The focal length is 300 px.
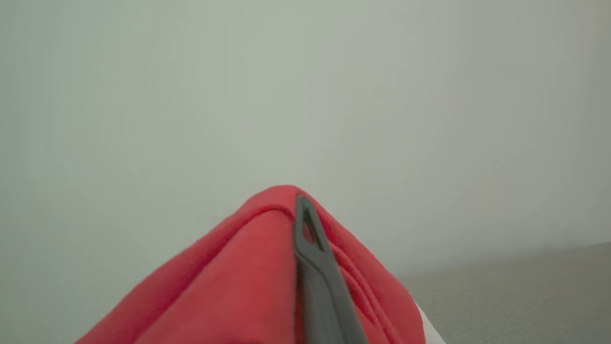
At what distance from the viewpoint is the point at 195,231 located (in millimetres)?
571

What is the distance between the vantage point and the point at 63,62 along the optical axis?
0.475 meters

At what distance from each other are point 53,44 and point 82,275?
41.0cm

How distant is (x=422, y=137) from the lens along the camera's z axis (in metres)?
0.657

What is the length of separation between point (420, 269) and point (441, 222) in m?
0.122

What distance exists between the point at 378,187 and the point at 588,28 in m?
0.642

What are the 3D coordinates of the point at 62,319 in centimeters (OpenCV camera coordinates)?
(-47.1, 28.6, 53.1)

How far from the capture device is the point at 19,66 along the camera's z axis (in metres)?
0.459

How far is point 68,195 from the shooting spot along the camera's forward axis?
19.86 inches

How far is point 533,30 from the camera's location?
26.37 inches

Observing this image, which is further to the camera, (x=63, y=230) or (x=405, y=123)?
(x=405, y=123)

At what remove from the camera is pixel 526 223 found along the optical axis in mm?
766

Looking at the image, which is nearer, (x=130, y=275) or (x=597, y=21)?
(x=130, y=275)

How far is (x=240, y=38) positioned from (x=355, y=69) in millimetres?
227

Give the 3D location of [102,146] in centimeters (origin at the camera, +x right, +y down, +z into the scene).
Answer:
(-35.7, -4.4, 50.8)

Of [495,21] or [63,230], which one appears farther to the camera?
[495,21]

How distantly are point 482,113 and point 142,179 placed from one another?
72.3 centimetres

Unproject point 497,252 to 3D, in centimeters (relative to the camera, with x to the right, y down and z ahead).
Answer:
(49.0, 20.7, 76.0)

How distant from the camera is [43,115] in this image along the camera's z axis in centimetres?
47.8

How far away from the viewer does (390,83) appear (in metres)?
0.621

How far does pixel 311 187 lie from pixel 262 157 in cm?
11.7
